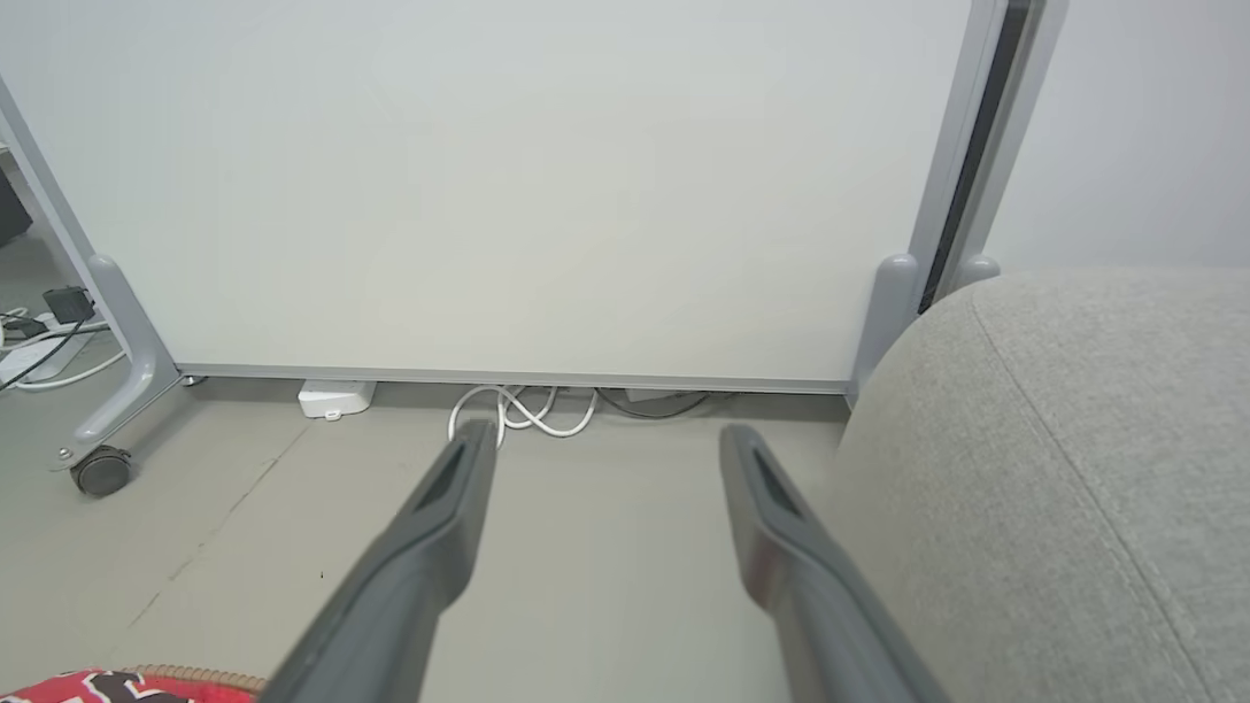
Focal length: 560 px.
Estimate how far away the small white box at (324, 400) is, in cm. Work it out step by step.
True size ≈ 9.8 cm
Edge pixels: (299, 400), (370, 400)
Apparent size = 370 - 299 = 71 px
Depth = focal length · true size / apparent size = 560 · 9.8 / 71 = 77.3 cm
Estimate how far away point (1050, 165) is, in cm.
51.0
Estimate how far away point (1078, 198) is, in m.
0.52
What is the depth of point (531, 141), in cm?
55.1
